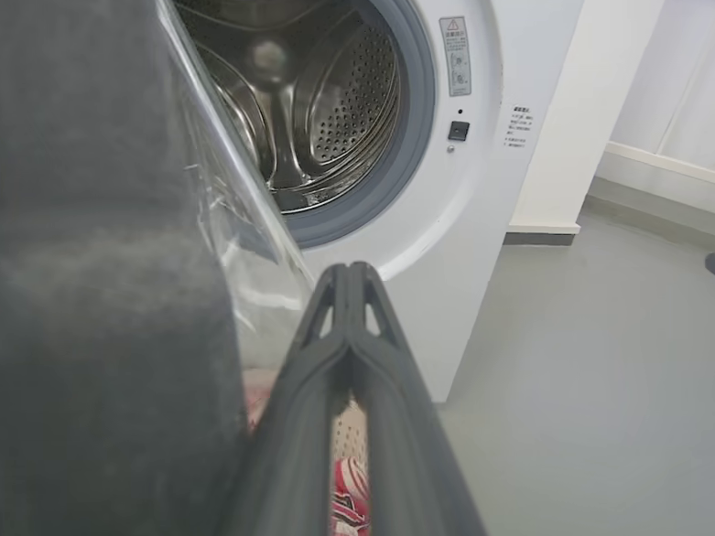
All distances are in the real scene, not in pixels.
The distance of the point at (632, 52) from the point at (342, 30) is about 80.5 centimeters.
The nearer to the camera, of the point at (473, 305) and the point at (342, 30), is the point at (473, 305).
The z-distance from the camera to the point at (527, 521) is 63.4 centimeters.
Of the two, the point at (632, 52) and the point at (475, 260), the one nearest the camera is the point at (475, 260).
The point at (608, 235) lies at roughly 151.7 centimeters from the camera.
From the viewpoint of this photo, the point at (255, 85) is 79.4 centimeters away.
